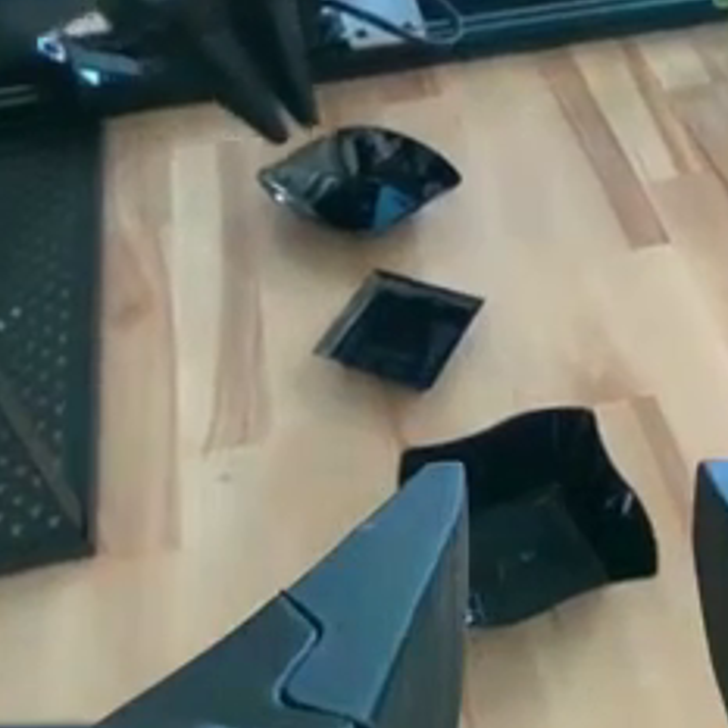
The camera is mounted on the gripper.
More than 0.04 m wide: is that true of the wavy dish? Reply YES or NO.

YES.

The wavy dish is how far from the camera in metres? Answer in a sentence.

The depth at the wavy dish is 0.560 m.

